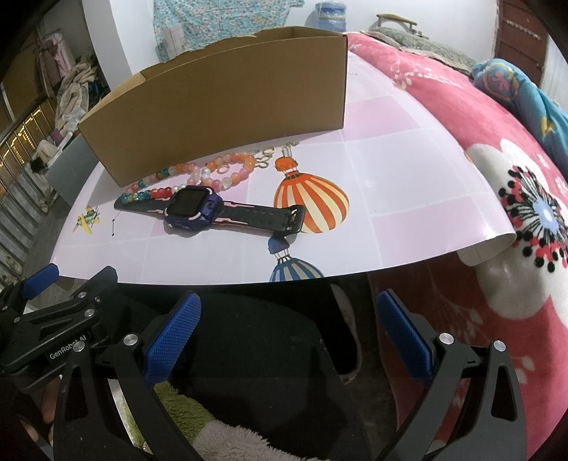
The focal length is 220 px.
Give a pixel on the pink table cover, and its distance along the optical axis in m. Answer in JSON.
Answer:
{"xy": [408, 198], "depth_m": 0.156}

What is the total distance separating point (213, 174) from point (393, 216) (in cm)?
16.3

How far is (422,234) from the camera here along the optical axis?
0.138m

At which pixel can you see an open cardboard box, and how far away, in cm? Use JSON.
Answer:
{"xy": [220, 103], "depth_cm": 17.2}

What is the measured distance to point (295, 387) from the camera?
10.4cm

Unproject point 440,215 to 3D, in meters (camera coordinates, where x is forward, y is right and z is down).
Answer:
(0.140, 0.117, -0.013)

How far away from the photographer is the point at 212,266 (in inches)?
5.89

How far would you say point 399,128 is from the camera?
201mm

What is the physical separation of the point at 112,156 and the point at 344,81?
26.8 centimetres

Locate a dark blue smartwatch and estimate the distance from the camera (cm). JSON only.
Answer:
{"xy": [194, 208], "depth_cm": 15.9}

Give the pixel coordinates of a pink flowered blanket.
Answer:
(514, 212)

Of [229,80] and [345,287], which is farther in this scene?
[229,80]

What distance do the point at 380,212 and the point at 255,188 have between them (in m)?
0.104

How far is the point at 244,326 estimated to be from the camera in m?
0.126

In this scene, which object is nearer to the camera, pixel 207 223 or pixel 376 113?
pixel 207 223

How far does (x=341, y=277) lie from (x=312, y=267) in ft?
0.066

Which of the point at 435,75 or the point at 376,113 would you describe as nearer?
the point at 376,113

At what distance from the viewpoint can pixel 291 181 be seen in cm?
18.3

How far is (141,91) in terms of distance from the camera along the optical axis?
0.134m

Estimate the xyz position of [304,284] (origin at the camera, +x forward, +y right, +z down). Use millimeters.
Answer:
(138, 9, 33)

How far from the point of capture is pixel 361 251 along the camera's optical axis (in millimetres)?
142
